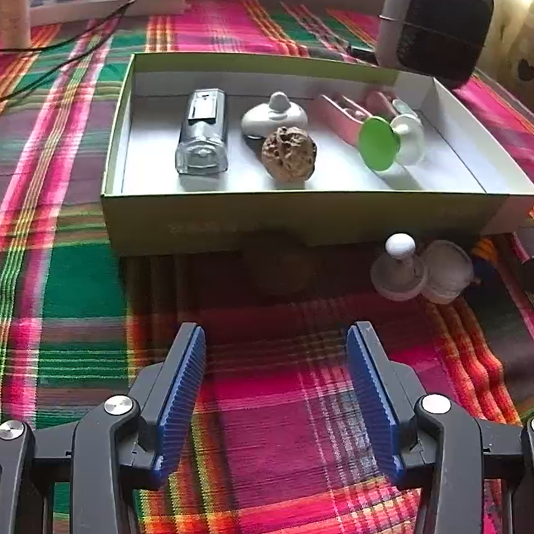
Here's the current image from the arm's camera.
If the arm must stay on the far side of the green-capped white spool from the dark insert, which side of the green-capped white spool should it be on, left or right?
=> Right
Would the power strip survive a crop that discards the left half of the image?
=> No
Is the green-capped white spool's pixel column index in the image higher than the power strip's?
=> Yes
A curtain is lowered over the photo from its top edge. Which of the brown wrinkly ball or the power strip gets covered first?
=> The power strip
Rotate the picture 270 degrees clockwise. Does the brown wrinkly ball end up above or below the dark insert?
=> Above
